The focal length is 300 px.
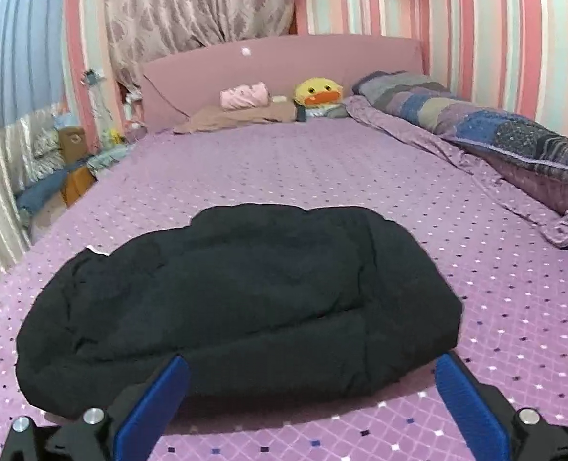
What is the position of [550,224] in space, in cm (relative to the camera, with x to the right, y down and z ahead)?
(60.8, -3.7, 49.7)

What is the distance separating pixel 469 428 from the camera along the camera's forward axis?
0.227 ft

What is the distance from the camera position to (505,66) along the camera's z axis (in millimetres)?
1002

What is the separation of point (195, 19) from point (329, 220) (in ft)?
6.714

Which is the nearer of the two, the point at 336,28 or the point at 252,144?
the point at 252,144

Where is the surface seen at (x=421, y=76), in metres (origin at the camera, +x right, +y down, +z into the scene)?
(0.807, -0.977, 1.548)

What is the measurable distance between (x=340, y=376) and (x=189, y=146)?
1310mm

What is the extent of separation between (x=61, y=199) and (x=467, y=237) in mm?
2269

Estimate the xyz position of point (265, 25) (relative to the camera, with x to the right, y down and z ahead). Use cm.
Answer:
(-16.3, -145.3, 176.5)

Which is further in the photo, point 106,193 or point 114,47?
point 114,47

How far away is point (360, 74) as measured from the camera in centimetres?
177.7

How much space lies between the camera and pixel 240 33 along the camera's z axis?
177.2cm

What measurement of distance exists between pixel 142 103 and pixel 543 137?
2.216 metres

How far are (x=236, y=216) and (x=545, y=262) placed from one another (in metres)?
0.569

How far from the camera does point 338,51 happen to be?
5.680 feet

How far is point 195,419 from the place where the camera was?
26.3 centimetres

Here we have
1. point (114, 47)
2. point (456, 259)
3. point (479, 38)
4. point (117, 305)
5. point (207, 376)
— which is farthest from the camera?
point (114, 47)

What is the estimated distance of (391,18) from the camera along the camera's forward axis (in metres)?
1.683

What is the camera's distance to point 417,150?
1.008m

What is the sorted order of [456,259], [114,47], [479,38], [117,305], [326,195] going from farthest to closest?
1. [114,47]
2. [479,38]
3. [326,195]
4. [456,259]
5. [117,305]

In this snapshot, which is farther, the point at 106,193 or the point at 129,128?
the point at 129,128

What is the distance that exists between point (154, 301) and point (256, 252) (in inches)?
5.05

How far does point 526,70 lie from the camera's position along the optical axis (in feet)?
2.864
